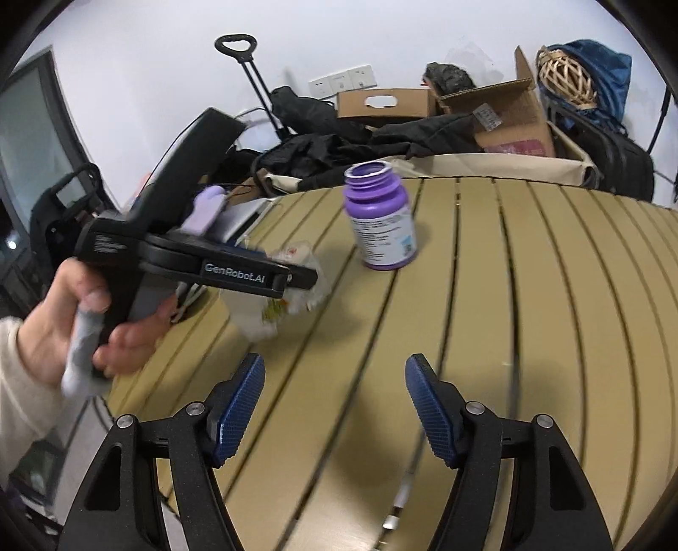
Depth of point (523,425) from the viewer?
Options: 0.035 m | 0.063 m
0.063 m
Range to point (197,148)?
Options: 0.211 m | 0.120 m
0.120 m
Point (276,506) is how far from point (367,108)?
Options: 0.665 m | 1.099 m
0.665 m
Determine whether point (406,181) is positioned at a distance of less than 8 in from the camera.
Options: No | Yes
No
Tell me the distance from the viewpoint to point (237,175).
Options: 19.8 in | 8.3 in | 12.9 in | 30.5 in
30.5 in
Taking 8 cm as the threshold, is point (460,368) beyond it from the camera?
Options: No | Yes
Yes
